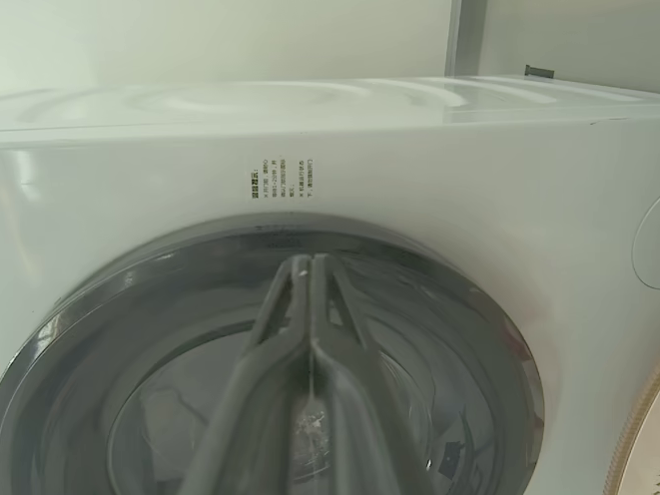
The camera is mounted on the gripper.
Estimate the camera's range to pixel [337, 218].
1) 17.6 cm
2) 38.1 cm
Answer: 2
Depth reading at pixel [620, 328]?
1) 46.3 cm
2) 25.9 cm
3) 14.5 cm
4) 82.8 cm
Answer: 1
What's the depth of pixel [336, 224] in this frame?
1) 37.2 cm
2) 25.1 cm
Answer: 1
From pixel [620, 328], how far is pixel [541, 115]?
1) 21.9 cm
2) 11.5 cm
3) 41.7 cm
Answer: 1
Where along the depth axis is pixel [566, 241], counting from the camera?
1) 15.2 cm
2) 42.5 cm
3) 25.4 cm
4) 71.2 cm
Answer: 2
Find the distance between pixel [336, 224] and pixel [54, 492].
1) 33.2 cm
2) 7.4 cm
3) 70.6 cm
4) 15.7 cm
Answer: 1
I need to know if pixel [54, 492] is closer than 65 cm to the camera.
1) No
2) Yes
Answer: 2
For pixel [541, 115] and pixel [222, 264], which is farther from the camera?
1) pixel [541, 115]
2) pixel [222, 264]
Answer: 1
